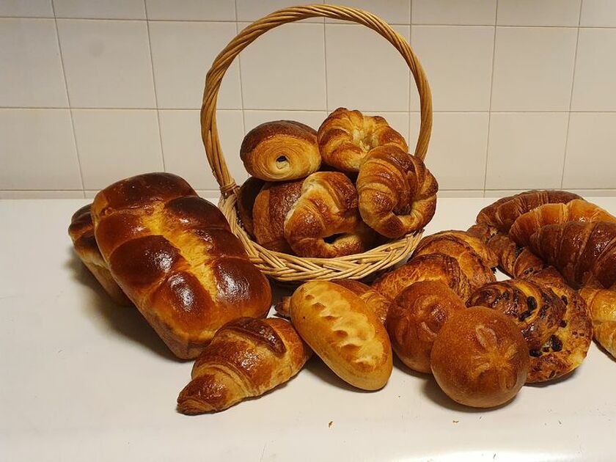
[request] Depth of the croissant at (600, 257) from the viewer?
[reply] 830 millimeters
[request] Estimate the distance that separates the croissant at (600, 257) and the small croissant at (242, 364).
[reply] 406 millimeters
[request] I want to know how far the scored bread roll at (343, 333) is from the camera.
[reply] 680 millimeters
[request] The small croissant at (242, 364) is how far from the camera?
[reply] 669 millimeters
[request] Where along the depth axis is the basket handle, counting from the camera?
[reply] 792 millimeters
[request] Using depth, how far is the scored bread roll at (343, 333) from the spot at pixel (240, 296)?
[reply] 118 millimeters
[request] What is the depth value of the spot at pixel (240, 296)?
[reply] 727 millimeters
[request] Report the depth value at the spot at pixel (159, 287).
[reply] 709 millimeters
